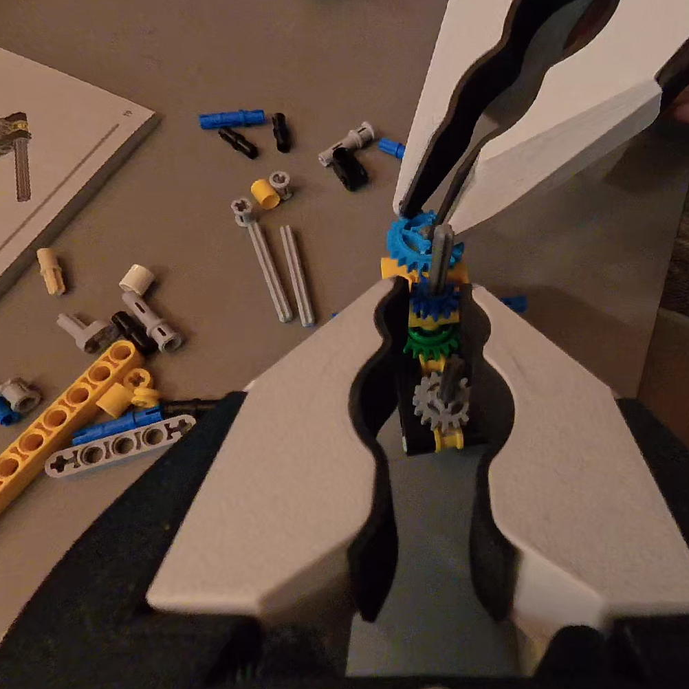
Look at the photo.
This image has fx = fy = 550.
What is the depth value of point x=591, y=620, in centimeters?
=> 5.9 centimeters
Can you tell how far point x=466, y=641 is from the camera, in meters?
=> 0.145 meters
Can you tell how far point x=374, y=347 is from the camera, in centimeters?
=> 10.7 centimeters
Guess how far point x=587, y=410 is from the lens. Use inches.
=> 3.4 inches
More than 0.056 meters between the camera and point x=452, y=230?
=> yep
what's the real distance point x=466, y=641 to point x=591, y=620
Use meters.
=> 0.098 meters
